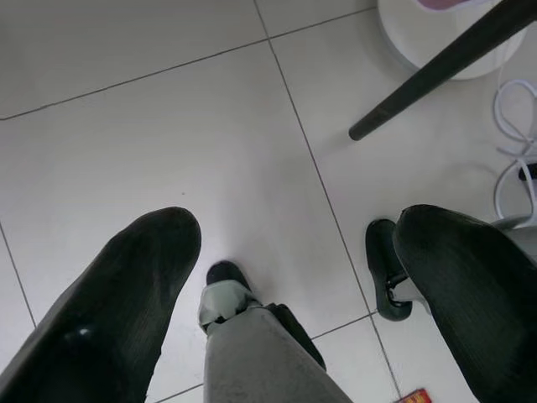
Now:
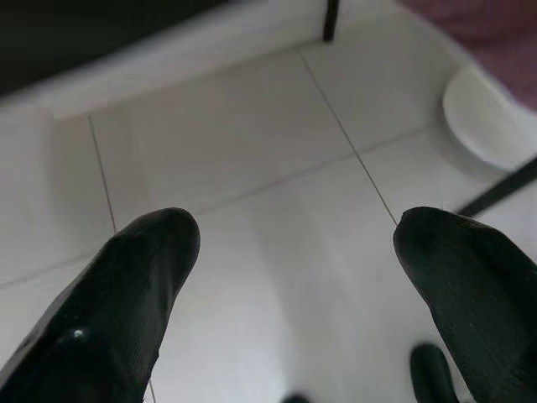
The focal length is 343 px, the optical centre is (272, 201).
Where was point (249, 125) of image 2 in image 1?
out of view
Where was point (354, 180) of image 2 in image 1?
[262, 74]
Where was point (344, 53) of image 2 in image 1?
out of view
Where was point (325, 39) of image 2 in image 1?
out of view
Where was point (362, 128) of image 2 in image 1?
[280, 7]
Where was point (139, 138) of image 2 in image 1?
out of view
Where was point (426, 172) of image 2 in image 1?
[345, 71]
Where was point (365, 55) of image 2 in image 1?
out of view
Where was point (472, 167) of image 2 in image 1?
[397, 69]
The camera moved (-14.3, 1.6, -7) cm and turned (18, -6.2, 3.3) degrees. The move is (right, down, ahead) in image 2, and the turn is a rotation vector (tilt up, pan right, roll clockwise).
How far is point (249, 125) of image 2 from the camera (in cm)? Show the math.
Match in image 1: out of view, so can't triangulate
Estimated depth ~ 85.2 cm
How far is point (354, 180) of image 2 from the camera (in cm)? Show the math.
Match in image 1: (262, 74)
Lens distortion: small
With the camera's turn undone = (262, 74) rotated by (-18, 6.2, -3.3) degrees = (295, 187)
Disparity in x = 295 - 354 = -59 px
Pixels from centre = 295 - 272 = 23 px
Depth = (focal length * move right - pixels from centre * move ahead) / disparity = (343 * (-14.3) - 23 * (-7)) / (-59) = (-4904.9 - (-161)) / (-59) = -4743.9 / (-59) = 80.4 cm
